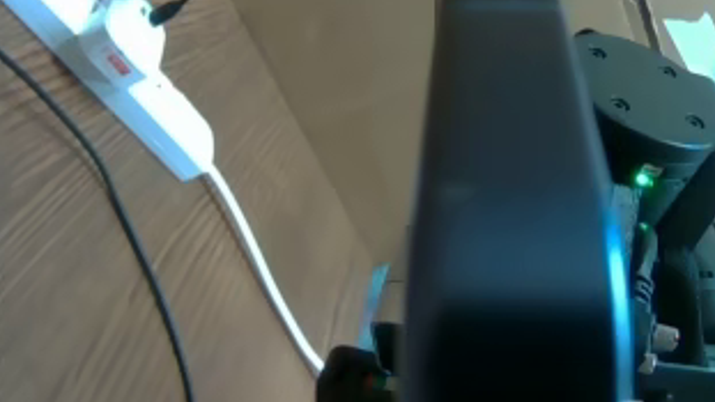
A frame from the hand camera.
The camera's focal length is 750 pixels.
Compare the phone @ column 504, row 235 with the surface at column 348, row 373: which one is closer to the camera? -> The phone @ column 504, row 235.
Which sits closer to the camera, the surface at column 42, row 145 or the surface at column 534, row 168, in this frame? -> The surface at column 534, row 168.
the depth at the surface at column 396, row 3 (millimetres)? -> 883 millimeters.
